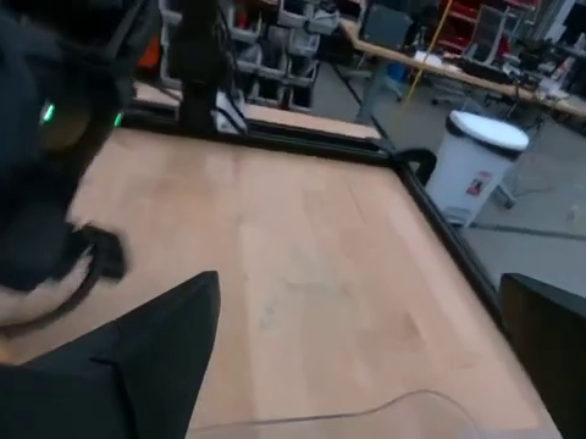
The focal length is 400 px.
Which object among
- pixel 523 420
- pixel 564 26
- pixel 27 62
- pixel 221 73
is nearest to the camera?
pixel 27 62

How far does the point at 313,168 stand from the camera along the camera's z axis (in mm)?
666

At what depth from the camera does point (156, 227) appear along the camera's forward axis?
0.46 m

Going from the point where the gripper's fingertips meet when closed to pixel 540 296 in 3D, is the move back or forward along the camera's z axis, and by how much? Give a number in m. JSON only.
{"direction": "back", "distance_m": 0.023}

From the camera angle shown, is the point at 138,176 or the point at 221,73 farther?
the point at 221,73

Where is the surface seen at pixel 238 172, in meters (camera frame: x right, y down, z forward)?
(-0.079, -0.070, 0.598)

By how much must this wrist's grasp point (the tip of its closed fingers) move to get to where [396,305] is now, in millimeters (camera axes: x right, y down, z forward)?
(99, 80, 339)

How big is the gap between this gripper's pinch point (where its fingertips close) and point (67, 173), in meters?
0.24

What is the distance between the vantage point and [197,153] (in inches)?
24.17

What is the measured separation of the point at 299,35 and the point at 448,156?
1.02 metres

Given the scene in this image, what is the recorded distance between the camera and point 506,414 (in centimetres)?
35.8

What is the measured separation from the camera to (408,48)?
221.2 cm

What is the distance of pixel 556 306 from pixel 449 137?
2.17 m

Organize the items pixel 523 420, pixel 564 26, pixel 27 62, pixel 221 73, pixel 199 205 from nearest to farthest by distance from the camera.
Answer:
1. pixel 27 62
2. pixel 523 420
3. pixel 199 205
4. pixel 221 73
5. pixel 564 26

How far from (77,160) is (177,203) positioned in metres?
0.24

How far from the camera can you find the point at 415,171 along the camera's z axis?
75.7cm

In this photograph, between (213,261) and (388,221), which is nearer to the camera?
(213,261)

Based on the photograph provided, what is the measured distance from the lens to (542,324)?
0.08m

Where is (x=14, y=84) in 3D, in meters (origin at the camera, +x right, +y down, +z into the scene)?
(-0.121, -0.059, 0.182)

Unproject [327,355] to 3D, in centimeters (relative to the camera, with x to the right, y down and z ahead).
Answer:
(3.4, 12.9, 37.1)

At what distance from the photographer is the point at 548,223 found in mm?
2669

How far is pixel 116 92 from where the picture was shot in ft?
0.85

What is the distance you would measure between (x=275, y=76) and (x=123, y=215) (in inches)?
74.50

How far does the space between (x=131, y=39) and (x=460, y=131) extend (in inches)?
79.25

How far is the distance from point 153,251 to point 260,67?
1922 millimetres

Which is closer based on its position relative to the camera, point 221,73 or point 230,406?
point 230,406

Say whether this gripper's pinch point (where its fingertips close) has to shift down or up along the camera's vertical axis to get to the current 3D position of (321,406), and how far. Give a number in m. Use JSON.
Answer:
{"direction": "down", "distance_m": 0.138}
